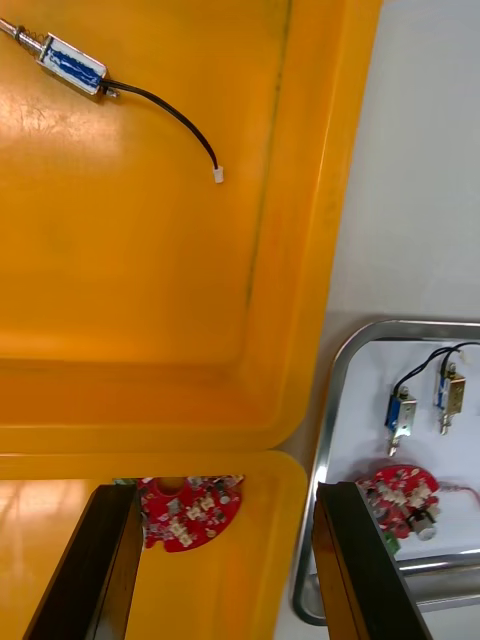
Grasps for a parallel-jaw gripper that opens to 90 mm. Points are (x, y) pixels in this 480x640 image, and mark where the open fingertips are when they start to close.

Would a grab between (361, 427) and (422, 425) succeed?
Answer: Yes

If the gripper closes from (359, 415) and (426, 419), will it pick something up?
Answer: Yes

